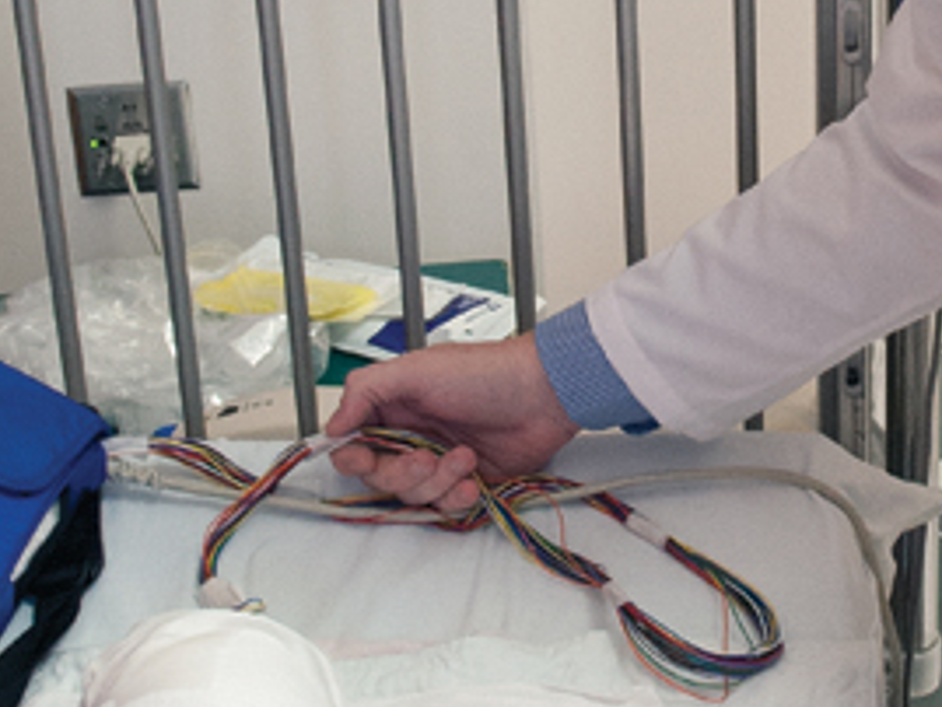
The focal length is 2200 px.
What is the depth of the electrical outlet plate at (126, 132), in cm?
288.1
